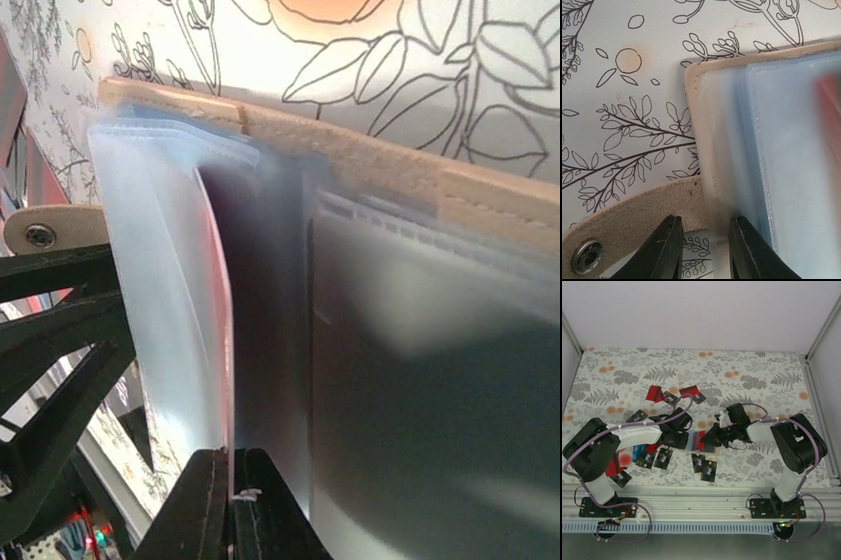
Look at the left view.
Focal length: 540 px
<question>Could you estimate how far the spot at (67, 468) is from the camera?</question>
<answer>I'd say 414mm.</answer>
<question>Could you estimate how far the spot at (88, 486) is from the camera?</question>
<answer>I'd say 395mm.</answer>
<question>Could you estimate how far the spot at (95, 162) is from the camera?</question>
<answer>I'd say 125mm.</answer>
